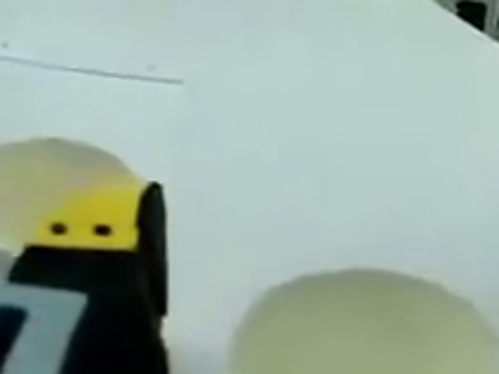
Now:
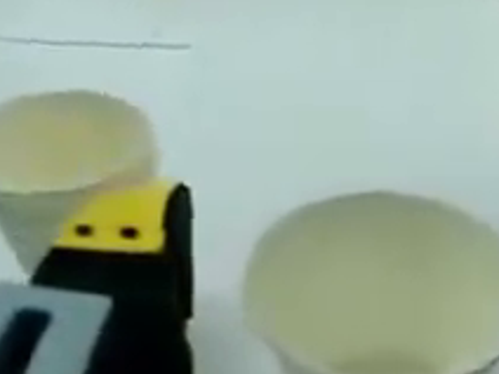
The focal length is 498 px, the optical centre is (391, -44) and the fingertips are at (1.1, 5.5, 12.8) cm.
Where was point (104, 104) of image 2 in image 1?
[90, 152]
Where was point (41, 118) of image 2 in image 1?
[27, 164]
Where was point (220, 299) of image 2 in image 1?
[205, 357]
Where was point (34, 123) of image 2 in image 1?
[20, 168]
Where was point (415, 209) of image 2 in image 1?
[399, 286]
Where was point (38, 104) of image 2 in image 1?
[25, 149]
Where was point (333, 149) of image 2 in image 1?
[320, 200]
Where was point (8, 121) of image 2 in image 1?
out of view
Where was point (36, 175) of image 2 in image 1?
[20, 225]
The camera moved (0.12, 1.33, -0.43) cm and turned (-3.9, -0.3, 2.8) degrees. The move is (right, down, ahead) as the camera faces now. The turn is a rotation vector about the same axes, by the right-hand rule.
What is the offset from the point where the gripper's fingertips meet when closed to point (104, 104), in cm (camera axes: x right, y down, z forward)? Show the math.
In image 1: (90, 152)
Lens distortion: too large to triangulate
Depth by eye ~ 15.8 cm
Right of the camera ~ -10.8 cm
Down from the camera ~ 5.6 cm
Offset = (right, down, depth) - fingertips = (-10.8, 5.6, 15.8) - (1.1, 5.5, 12.8) = (-11.9, 0.1, 3.0) cm
Is that point where the fingertips would close? no
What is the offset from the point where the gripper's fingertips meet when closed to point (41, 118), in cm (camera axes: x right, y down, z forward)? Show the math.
In image 1: (27, 164)
Lens distortion: too large to triangulate
Depth by eye ~ 14.7 cm
Right of the camera ~ -13.3 cm
Down from the camera ~ 6.2 cm
Offset = (right, down, depth) - fingertips = (-13.3, 6.2, 14.7) - (1.1, 5.5, 12.8) = (-14.4, 0.7, 1.9) cm
Is that point where the fingertips would close? no
